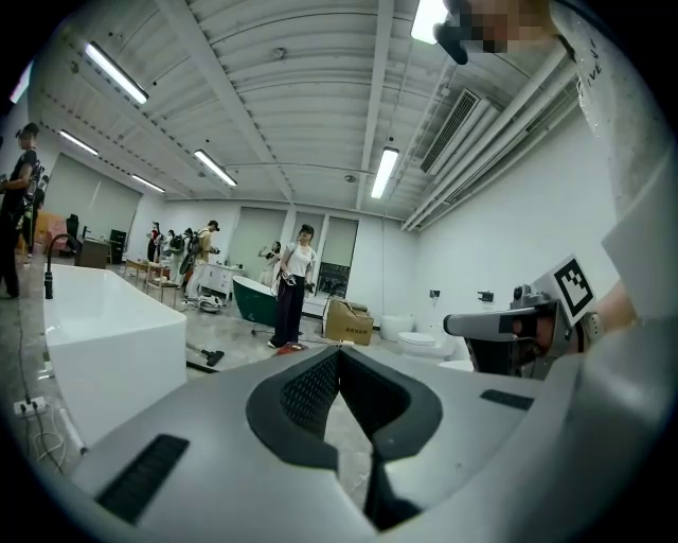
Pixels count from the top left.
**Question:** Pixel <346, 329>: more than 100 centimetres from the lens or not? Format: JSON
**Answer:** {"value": true}

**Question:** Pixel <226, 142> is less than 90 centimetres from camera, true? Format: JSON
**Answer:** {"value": false}

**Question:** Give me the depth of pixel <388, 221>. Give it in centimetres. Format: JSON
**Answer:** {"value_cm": 400}

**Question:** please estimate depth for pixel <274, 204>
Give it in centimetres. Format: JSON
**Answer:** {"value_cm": 420}

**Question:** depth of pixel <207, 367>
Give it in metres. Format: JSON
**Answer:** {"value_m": 1.03}

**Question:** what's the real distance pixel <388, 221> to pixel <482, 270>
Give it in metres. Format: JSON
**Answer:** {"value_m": 2.75}

